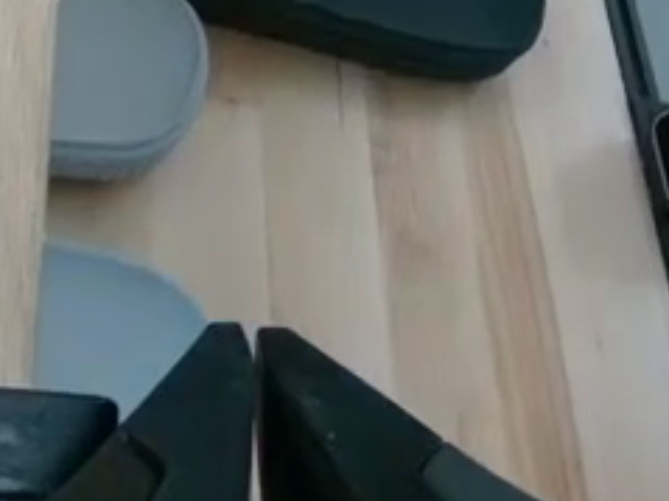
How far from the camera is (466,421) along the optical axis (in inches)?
13.03

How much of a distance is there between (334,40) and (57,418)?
285 millimetres

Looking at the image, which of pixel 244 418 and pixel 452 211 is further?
pixel 452 211

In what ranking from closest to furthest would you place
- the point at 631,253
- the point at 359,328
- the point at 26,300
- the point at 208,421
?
the point at 208,421 → the point at 26,300 → the point at 359,328 → the point at 631,253

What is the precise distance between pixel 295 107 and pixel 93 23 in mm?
93

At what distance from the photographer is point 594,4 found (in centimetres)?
45.5

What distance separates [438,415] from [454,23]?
6.15 inches

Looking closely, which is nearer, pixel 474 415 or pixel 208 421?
pixel 208 421

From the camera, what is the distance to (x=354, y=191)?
34.4 cm

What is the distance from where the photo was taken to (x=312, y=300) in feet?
1.04

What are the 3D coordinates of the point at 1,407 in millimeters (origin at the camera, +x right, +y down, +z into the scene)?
(-34, 16, 88)

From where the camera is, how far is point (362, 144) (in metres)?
0.35

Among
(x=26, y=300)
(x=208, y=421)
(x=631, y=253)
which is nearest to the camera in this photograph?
(x=208, y=421)

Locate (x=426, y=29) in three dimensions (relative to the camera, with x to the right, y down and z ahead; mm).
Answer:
(35, -87, 365)

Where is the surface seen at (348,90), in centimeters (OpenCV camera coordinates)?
(0.4, -6.3, 36.3)

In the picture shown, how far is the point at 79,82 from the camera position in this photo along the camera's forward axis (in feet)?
0.89

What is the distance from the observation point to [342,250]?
33.1cm

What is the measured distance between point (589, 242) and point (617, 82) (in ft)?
0.30

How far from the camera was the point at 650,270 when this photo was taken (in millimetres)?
408

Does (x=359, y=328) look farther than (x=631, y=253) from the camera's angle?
No

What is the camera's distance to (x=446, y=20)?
0.37 m
